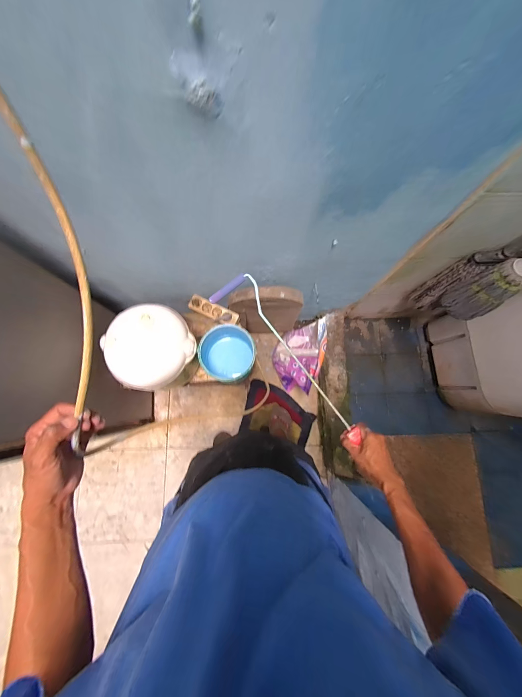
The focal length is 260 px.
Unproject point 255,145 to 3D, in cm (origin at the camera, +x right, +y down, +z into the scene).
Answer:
(-0.9, -33.0, 41.9)

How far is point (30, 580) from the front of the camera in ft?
0.934

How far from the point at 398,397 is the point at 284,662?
52.24 inches

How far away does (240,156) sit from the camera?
43.8cm

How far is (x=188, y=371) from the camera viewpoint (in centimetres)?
93.6

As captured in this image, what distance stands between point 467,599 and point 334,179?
2.095 feet

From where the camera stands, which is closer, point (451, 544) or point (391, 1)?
point (391, 1)

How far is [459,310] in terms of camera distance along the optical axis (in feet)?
2.700

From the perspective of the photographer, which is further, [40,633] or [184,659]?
[40,633]

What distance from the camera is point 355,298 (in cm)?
108.7

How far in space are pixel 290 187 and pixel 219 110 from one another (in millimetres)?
182

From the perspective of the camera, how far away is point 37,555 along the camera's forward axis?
293 mm

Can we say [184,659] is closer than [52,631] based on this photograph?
Yes

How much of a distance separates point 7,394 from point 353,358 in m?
1.312

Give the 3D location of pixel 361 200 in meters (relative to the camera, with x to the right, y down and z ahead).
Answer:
(0.213, -0.314, 0.549)

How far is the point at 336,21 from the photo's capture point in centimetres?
29.3

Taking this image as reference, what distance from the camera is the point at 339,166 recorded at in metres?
0.461

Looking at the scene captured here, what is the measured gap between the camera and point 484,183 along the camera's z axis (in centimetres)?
50.1

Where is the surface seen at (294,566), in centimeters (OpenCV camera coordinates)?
(3.6, 22.9, 27.0)

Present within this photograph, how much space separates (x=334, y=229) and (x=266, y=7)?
1.340ft

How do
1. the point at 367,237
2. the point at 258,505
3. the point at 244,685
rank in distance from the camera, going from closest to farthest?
the point at 244,685
the point at 258,505
the point at 367,237

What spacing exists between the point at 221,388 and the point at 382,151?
3.725ft

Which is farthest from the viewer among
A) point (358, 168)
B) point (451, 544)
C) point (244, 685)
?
point (451, 544)
